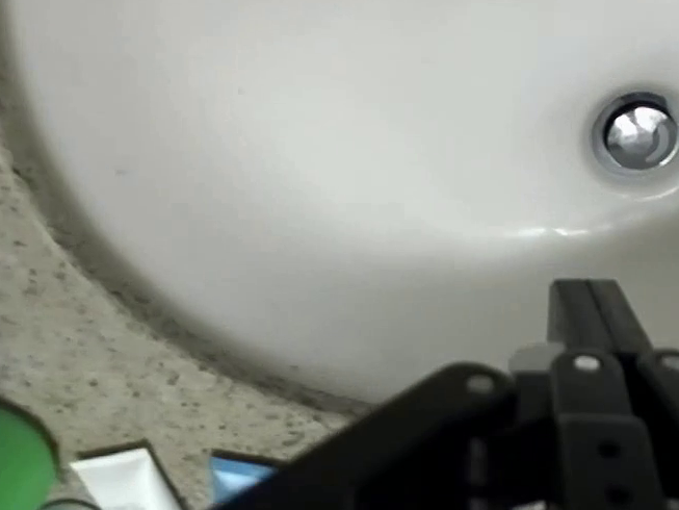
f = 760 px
What depth does the camera see the spot at pixel (x=149, y=214) at, in meters? Roughly is fine. Return JSON.

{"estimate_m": 0.34}

Depth of the spot at pixel (x=137, y=407) from the viewer, in meters? Roughly is fine. Return JSON.

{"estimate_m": 0.37}

What is the true 3D distance from the spot at pixel (x=149, y=214) to the spot at pixel (x=565, y=334), in meters? Roughly is fine. Return JSON.

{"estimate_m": 0.24}

From the camera, how far is the spot at pixel (x=349, y=440), in meters? Roughly is fine. Return JSON.

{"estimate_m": 0.11}

Depth estimate for the spot at pixel (x=612, y=379), please. Answer in meters. Roughly is fine. Return JSON.

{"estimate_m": 0.12}

The spot at pixel (x=565, y=334) is how far from the camera, in meters? Roughly is fine. Return JSON.

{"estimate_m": 0.14}

Depth to the spot at pixel (x=151, y=463), please. Answer in meters. Roughly is fine. Return JSON.

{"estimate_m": 0.39}

